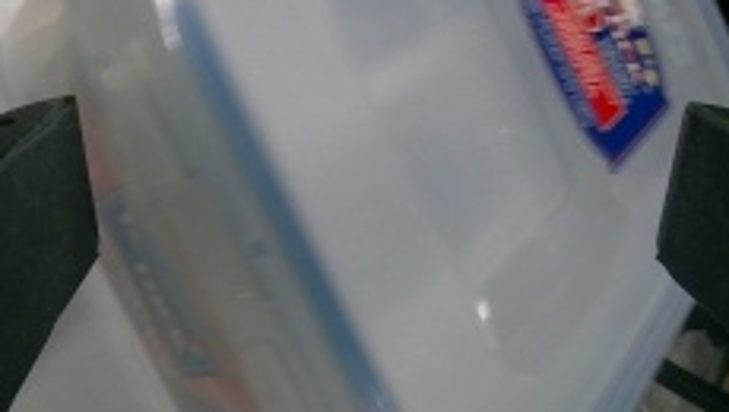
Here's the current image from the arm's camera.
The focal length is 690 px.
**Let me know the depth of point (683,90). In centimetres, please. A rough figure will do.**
Approx. 18 centimetres.

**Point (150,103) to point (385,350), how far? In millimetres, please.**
Approx. 45 millimetres.

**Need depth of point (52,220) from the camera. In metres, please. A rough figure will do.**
Approx. 0.08 metres.

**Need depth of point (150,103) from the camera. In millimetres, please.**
Approx. 84 millimetres.

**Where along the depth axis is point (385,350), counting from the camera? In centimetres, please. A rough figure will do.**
Approx. 9 centimetres.

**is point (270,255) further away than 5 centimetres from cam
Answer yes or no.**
Yes.

